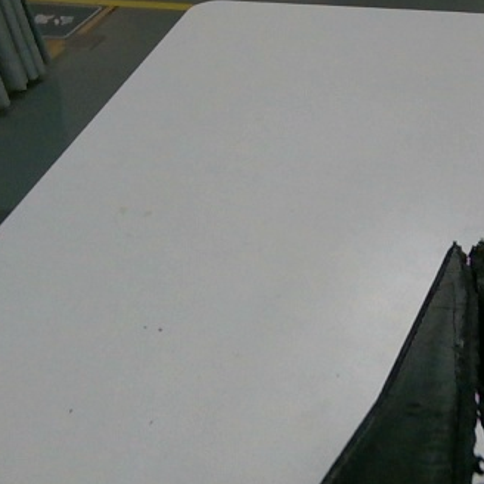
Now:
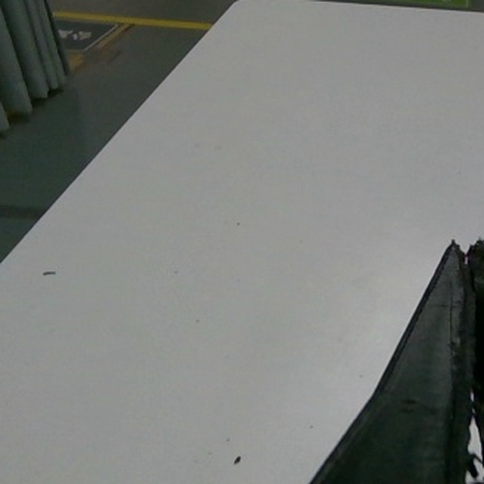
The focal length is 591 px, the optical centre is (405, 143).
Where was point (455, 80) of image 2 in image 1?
[441, 96]
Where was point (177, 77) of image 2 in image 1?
[124, 101]
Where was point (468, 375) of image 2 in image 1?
on the gripper
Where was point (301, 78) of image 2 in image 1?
[265, 99]
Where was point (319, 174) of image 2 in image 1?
[276, 232]
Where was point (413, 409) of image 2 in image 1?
on the gripper
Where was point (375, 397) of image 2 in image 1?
on the gripper
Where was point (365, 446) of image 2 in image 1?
on the gripper
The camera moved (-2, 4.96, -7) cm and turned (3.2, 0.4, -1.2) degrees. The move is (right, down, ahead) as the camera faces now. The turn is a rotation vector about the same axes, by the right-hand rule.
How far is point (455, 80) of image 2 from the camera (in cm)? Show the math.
Match in image 1: (441, 96)
Lens distortion: small
Without the rotation = (441, 96) rotated by (-3.2, -0.4, 1.2) degrees = (437, 130)
Shift in y = 130 - 80 = 50 px
Pixels from centre = 130 - 143 = -13 px
Depth = (focal length * move down - pixels from centre * move ahead) / shift = (591 * 4.96 - (-13) * (-7)) / 50 = (2931.36 - 91) / 50 = 2840.36 / 50 = 56.8 cm
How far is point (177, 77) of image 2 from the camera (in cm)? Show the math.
Match in image 1: (124, 101)
Lens distortion: small
Without the rotation = (124, 101) rotated by (-3.2, -0.4, 1.2) degrees = (120, 128)
Shift in x = 120 - 177 = -57 px
Pixels from centre = 120 - 405 = -285 px
Depth = (focal length * move right - pixels from centre * move ahead) / shift = (591 * (-2) - (-285) * (-7)) / (-57) = (-1182 - 1995) / (-57) = -3177 / (-57) = 55.7 cm
